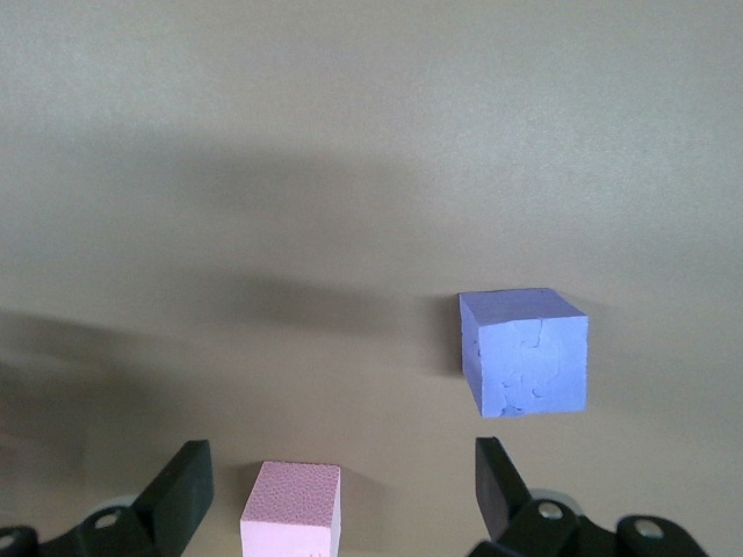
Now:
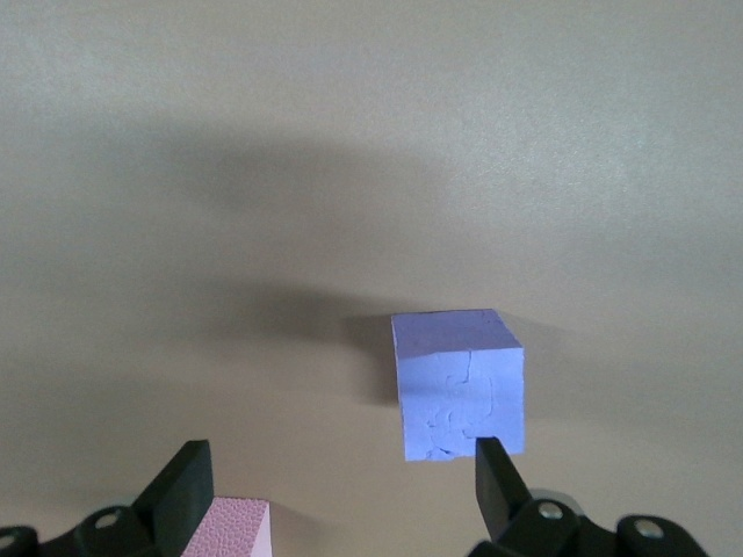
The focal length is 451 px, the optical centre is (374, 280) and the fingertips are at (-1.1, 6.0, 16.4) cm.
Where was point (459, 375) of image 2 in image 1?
[531, 340]
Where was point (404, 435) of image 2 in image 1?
[482, 395]
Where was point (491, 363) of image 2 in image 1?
[560, 330]
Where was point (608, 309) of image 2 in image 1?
[654, 287]
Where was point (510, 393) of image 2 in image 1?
[575, 357]
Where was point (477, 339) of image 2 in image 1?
[545, 310]
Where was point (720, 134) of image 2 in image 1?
out of view
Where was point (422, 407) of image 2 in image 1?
[498, 369]
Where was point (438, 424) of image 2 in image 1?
[511, 384]
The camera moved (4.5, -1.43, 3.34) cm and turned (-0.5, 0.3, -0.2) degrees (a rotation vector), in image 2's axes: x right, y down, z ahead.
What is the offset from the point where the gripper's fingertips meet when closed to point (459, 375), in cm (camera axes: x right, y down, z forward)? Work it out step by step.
Same point in image 1: (531, 340)
Lens distortion: small
Corrected for the turn = (531, 340) rotated by (0.5, -0.3, 0.2) degrees = (528, 336)
Shift in x = 528 − 459 = 69 px
Pixels from centre = 528 − 374 = 154 px
Depth = (focal length × move right − pixels from centre × move ahead) ÷ shift = (451 × 4.5 − 154 × 3.34) ÷ 69 = (2029.5 − 514.36) ÷ 69 = 1515.14 ÷ 69 = 22.0 cm
Right of the camera = (x − centre x) × depth ÷ focal length = (459 − 374) × 22.0 ÷ 451 = 4.1 cm
Down from the camera = (y − centre y) × depth ÷ focal length = (375 − 280) × 22.0 ÷ 451 = 4.6 cm
Offset = (right, down, depth) − fingertips = (4.1, 4.6, 22.0) − (-1.1, 6.0, 16.4) = (5.2, -1.4, 5.6) cm
Between the fingers? no
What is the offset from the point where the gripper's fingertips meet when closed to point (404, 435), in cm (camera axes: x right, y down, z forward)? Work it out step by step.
Same point in image 1: (482, 395)
Lens distortion: small
Corrected for the turn = (482, 395) rotated by (0.5, -0.3, 0.2) degrees = (479, 391)
Shift in x = 479 − 404 = 75 px
Pixels from centre = 479 − 374 = 105 px
Depth = (focal length × move right − pixels from centre × move ahead) ÷ shift = (451 × 4.5 − 105 × 3.34) ÷ 75 = (2029.5 − 350.7) ÷ 75 = 1678.8 ÷ 75 = 22.4 cm
Right of the camera = (x − centre x) × depth ÷ focal length = (404 − 374) × 22.4 ÷ 451 = 1.5 cm
Down from the camera = (y − centre y) × depth ÷ focal length = (435 − 280) × 22.4 ÷ 451 = 7.7 cm
Offset = (right, down, depth) − fingertips = (1.5, 7.7, 22.4) − (-1.1, 6.0, 16.4) = (2.6, 1.7, 6.0) cm
Between the fingers? no
